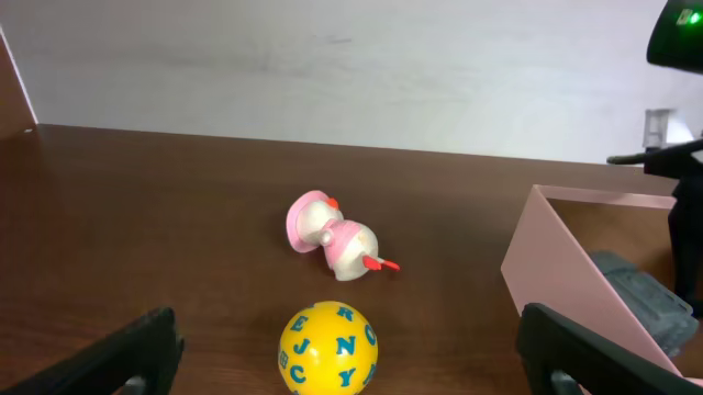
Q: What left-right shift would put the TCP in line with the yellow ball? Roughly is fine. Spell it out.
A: Left: fifteen millimetres.
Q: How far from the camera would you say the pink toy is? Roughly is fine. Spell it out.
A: Three hundred fifty millimetres.
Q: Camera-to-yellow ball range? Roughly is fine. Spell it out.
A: Two hundred twenty-three millimetres.
